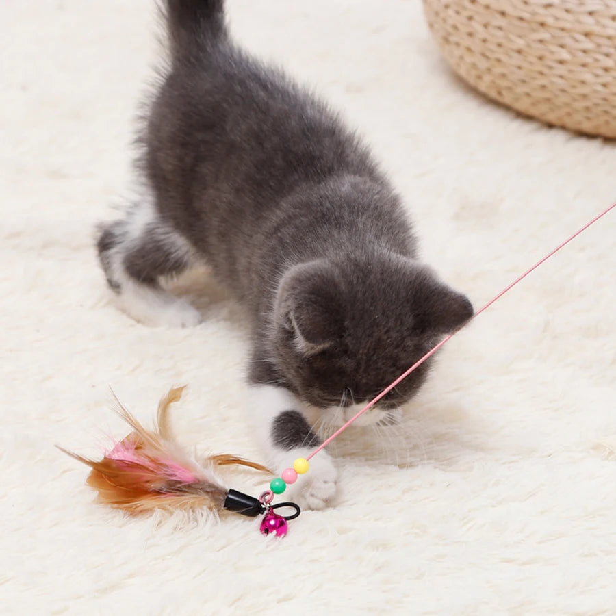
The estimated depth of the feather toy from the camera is 555 millimetres.
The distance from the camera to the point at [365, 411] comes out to 561 millimetres.
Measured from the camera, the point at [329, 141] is 673 millimetres away.
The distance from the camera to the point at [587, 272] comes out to 739 millimetres.
